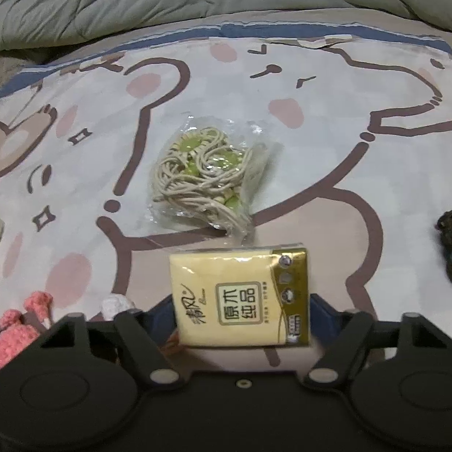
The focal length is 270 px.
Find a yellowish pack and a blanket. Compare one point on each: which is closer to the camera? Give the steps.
Yellowish pack: pixel (245, 296), depth: about 12.0 cm
Blanket: pixel (385, 129), depth: about 21.6 cm
Comparison: 12.0 < 21.6
Closer to the camera: yellowish pack
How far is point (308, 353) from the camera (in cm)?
14.6
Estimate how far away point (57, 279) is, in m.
0.17
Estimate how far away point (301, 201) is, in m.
0.19
